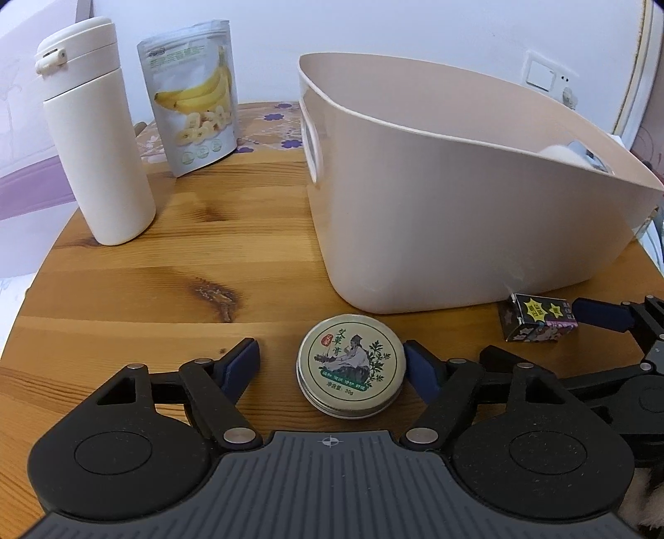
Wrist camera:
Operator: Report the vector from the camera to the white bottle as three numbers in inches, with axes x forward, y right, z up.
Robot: [6.2, -6.4, 3.1]
